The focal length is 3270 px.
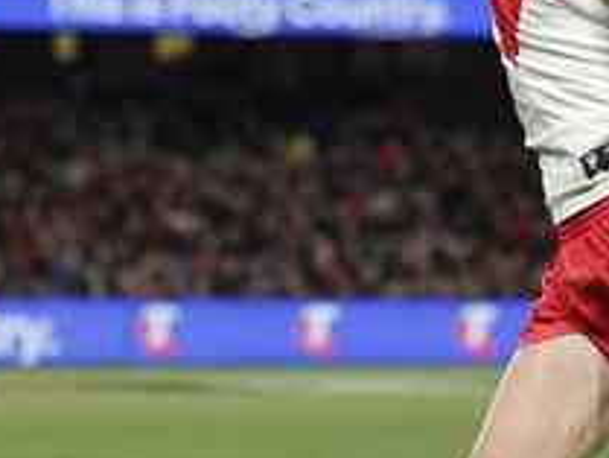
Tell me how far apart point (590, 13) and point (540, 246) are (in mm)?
36066

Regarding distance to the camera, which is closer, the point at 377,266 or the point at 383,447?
the point at 383,447

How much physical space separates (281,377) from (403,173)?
37.1 ft

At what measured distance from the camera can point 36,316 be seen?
38006 millimetres

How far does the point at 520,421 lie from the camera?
714cm

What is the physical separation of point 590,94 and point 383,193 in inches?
1442

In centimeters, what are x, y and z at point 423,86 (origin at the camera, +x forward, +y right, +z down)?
(4745, 173, -207)

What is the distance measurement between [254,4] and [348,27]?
125 centimetres

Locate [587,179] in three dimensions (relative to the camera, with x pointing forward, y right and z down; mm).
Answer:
(7261, 628, -110)

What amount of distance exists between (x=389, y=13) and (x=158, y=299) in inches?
228

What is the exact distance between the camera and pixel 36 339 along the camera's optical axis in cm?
3801

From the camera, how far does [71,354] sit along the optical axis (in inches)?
1493

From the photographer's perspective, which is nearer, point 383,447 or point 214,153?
point 383,447

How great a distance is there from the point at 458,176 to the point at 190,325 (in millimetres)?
7420

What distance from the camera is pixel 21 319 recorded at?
3795cm

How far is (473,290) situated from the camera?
4197 cm

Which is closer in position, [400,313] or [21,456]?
[21,456]

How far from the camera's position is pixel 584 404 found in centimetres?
720

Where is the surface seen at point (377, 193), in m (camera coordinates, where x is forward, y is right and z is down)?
(43.89, 0.98, -0.47)

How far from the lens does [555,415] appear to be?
716cm

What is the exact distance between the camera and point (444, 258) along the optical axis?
139 ft
